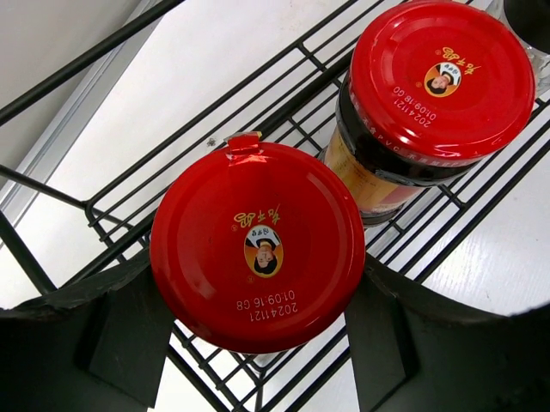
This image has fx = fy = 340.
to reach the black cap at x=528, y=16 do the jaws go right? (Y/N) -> Y.
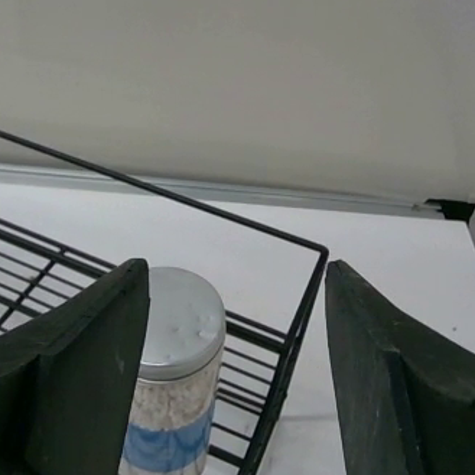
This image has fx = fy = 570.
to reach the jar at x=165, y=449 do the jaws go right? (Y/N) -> N.
